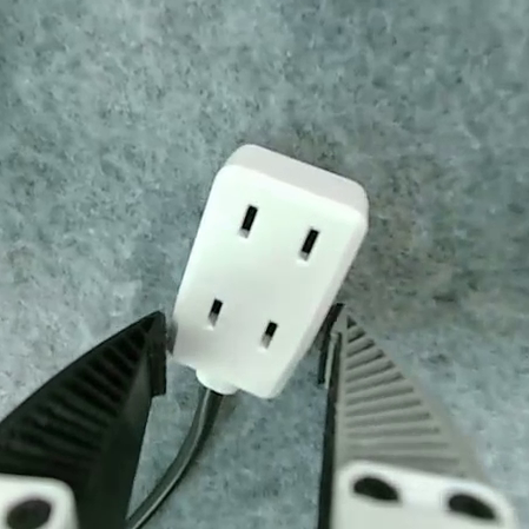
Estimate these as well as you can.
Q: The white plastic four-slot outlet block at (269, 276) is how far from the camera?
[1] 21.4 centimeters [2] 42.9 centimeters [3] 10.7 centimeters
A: 3
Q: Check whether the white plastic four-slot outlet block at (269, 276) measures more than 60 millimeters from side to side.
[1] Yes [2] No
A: 2
